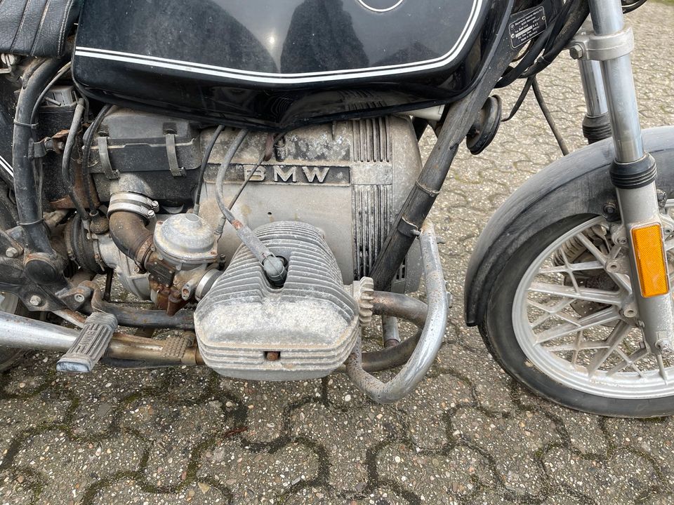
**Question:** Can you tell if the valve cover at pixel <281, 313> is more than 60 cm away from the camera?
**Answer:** Yes

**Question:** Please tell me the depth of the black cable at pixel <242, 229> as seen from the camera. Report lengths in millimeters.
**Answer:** Around 923 mm

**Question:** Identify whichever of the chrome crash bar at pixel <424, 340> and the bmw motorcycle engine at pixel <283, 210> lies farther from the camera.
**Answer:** The bmw motorcycle engine

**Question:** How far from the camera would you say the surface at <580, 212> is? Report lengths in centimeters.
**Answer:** Around 97.1 cm

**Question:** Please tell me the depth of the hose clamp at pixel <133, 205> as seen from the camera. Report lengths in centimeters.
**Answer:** Around 98.5 cm

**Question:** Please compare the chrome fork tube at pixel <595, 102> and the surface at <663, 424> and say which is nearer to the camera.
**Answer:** The chrome fork tube at pixel <595, 102>

